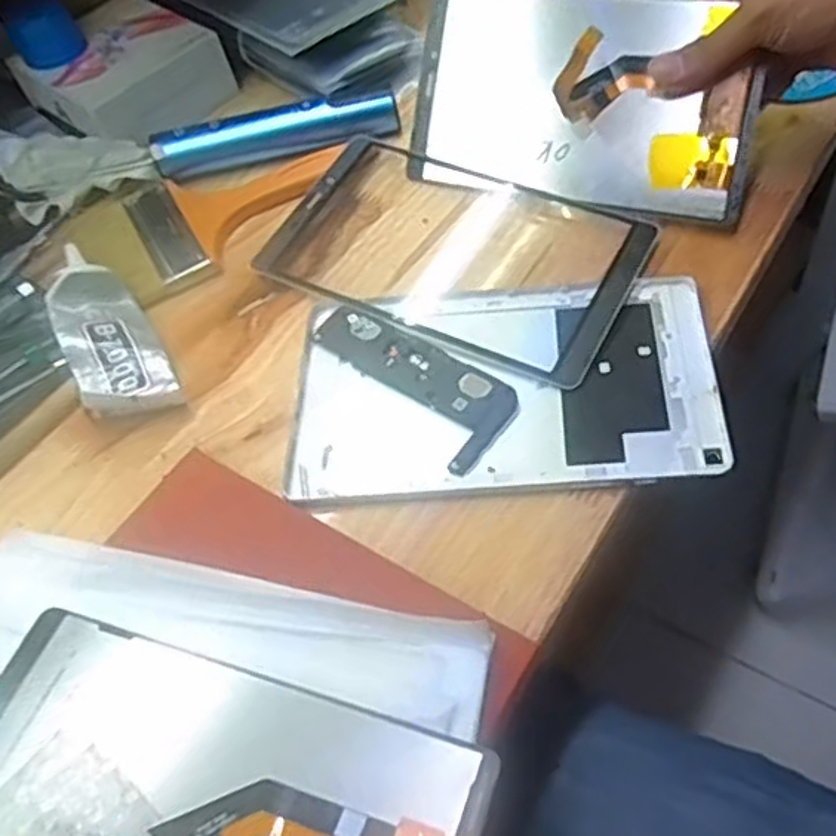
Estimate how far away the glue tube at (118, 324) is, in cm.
44.0
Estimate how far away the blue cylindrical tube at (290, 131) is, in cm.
52.5
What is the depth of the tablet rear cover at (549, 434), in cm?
42.5
